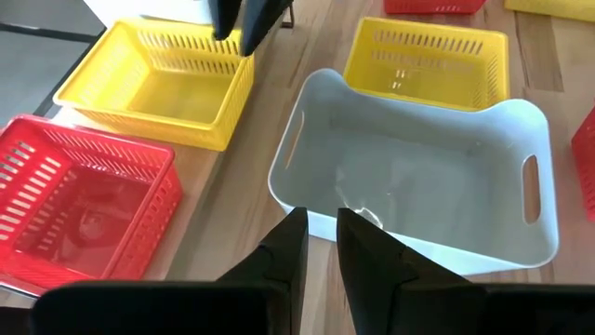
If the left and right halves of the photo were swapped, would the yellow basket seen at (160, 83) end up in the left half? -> no
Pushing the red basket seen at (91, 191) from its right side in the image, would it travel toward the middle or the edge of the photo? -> the edge
